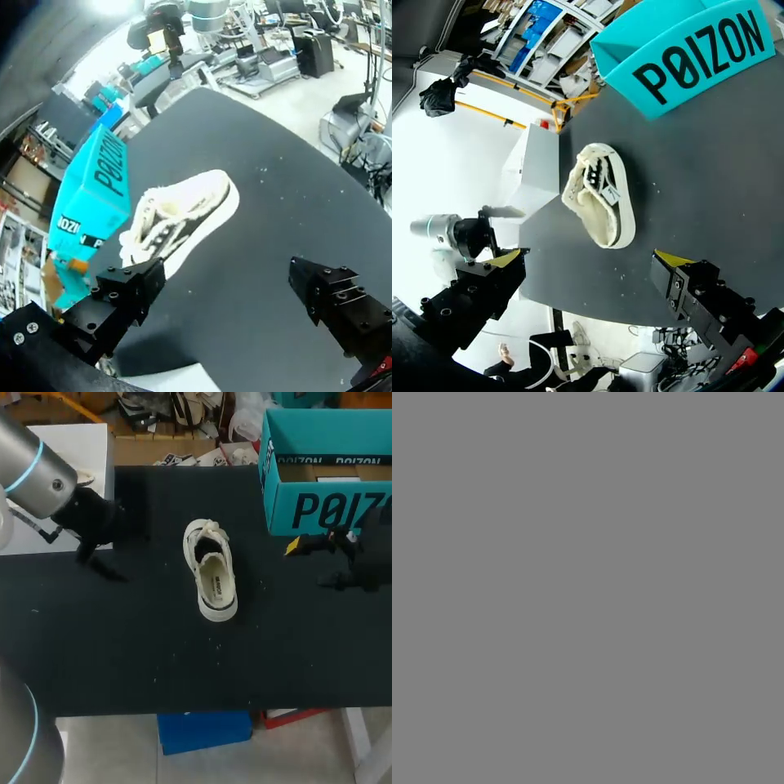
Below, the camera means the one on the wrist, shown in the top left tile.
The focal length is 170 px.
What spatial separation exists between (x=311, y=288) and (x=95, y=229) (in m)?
0.477

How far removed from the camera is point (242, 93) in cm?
172.8

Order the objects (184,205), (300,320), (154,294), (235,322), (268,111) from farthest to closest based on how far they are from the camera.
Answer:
1. (268,111)
2. (184,205)
3. (235,322)
4. (300,320)
5. (154,294)

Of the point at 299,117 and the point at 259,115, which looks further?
the point at 299,117

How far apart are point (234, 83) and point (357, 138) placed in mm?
1719

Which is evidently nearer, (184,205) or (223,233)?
(223,233)

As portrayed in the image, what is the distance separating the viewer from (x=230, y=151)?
0.347 m

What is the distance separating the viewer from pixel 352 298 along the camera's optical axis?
4.0 cm

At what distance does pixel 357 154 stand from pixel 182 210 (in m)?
0.975

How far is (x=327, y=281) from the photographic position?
5.4 cm

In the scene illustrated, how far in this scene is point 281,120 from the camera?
4.077ft

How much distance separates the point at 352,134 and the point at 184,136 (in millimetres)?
878

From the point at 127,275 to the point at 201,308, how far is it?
0.210 meters

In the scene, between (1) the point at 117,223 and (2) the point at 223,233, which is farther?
(1) the point at 117,223

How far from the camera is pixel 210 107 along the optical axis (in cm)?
48.5

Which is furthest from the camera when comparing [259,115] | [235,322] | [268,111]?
[268,111]

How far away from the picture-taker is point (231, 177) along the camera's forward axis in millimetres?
314

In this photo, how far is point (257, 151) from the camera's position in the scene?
31.2 cm

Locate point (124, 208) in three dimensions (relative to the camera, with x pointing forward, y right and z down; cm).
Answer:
(41.8, -18.5, 3.1)

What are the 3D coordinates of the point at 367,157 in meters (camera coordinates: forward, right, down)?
(0.575, 0.926, -0.232)

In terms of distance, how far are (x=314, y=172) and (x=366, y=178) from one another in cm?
82.7

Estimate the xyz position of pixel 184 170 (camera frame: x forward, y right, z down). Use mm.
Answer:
(391, -26, -56)

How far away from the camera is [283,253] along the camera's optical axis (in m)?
0.207
